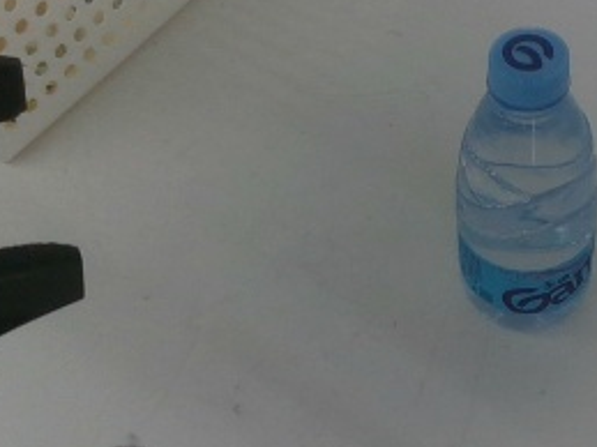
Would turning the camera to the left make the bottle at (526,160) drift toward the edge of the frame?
Yes.
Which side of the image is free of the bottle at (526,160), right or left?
Left.
